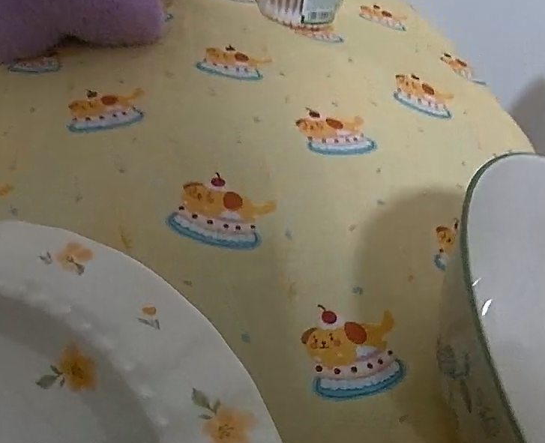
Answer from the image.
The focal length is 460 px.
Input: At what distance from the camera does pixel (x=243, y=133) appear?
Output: Somewhere near 22.1 centimeters.
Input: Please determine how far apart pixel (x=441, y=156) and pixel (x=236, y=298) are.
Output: 14.6 centimeters
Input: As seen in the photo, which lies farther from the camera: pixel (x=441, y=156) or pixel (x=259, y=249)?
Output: Pixel (x=441, y=156) is further.
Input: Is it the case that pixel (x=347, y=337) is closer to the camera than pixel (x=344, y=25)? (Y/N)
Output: Y
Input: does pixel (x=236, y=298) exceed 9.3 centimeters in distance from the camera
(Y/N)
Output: Y
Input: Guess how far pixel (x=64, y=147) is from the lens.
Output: The depth is 20.1 centimeters.
